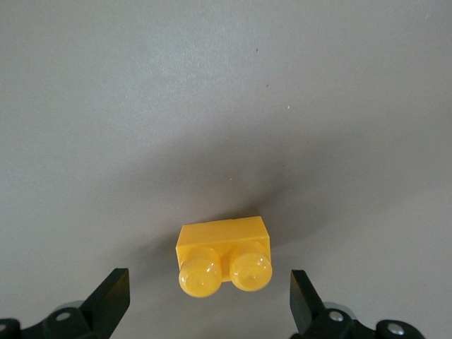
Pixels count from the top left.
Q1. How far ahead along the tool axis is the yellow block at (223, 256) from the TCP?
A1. ~0.016 m

